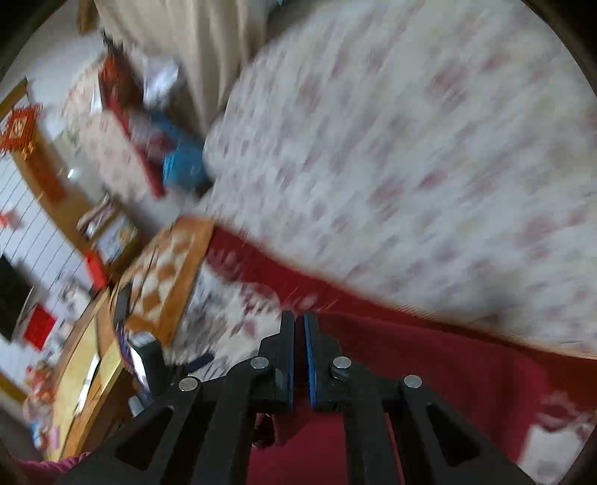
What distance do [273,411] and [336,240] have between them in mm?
402

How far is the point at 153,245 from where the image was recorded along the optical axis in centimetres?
69.7

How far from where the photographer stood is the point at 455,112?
21.0 cm

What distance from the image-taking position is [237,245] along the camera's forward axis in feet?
1.95

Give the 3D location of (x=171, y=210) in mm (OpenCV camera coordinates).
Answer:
(-819, -312, 1352)

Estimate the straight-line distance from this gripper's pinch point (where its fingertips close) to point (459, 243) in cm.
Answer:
28.5

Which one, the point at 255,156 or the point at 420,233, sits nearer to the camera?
the point at 420,233

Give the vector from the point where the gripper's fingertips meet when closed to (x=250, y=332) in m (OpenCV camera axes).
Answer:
(-0.096, 0.124, 0.333)

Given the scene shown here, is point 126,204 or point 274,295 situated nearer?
point 274,295

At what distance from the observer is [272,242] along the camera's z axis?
61.1cm

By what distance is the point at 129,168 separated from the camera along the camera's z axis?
108.8 centimetres

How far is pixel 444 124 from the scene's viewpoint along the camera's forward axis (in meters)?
0.23

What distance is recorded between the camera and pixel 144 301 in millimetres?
520

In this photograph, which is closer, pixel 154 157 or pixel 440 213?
pixel 440 213

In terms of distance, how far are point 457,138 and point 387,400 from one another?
0.33 meters

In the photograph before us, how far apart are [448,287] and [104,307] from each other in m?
1.49

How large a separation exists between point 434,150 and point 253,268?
18.82 inches

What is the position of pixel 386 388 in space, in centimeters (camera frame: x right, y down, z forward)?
(3.1, 4.4, 6.3)

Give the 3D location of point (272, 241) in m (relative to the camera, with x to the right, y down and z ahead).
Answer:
(-0.058, -0.041, 0.607)

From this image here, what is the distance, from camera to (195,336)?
0.51 meters

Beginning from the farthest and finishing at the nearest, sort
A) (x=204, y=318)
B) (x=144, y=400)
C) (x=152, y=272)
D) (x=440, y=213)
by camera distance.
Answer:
(x=152, y=272) → (x=204, y=318) → (x=440, y=213) → (x=144, y=400)

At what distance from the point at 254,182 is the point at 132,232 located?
110.4 centimetres

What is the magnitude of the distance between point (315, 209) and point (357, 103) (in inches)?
9.22

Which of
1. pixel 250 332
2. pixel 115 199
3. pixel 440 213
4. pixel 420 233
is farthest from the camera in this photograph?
pixel 115 199

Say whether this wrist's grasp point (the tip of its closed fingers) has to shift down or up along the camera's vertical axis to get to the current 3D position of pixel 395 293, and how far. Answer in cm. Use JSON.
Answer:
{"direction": "down", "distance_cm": 2.9}

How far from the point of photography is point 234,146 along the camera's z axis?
615 millimetres

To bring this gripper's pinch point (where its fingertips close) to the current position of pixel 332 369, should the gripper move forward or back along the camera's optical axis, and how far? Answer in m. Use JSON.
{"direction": "back", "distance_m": 0.058}
